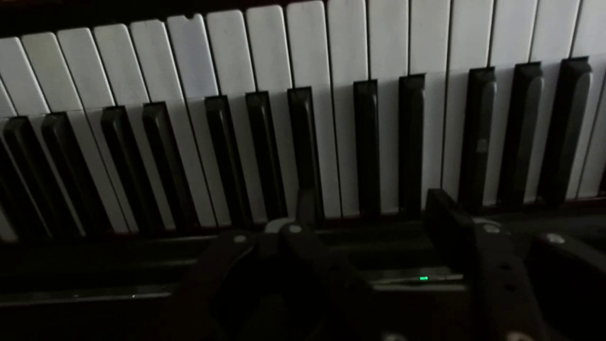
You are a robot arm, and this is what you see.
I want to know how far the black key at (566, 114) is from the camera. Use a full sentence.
The distance from the camera to the black key at (566, 114) is 8.3 inches.
